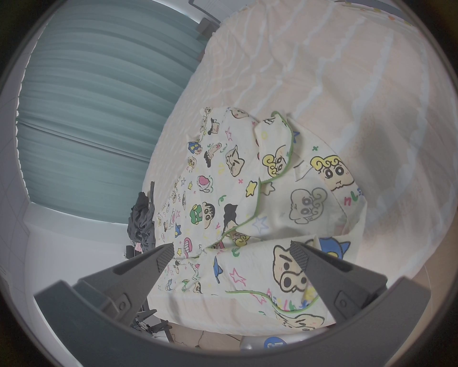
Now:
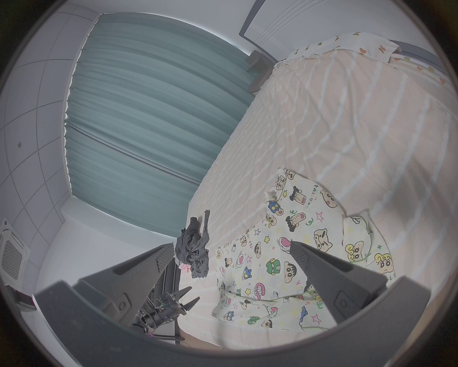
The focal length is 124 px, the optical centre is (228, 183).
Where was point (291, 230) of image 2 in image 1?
[208, 165]
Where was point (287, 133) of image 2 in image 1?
[215, 78]
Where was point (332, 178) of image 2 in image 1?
[248, 98]
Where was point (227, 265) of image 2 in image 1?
[165, 229]
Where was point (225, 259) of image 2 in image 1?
[164, 223]
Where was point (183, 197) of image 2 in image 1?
[137, 179]
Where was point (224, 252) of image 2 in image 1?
[162, 217]
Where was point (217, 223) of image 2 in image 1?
[159, 190]
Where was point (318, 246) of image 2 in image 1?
[230, 170]
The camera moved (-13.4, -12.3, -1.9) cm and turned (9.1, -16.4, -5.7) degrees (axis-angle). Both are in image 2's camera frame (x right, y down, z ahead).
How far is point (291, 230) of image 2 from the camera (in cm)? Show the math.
Match in image 1: (208, 165)
Lens distortion: too large to triangulate
Depth by eye ≈ 30.4 cm
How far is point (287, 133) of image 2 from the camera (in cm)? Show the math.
Match in image 1: (215, 78)
Lens distortion: too large to triangulate
Depth by eye ≈ 44.3 cm
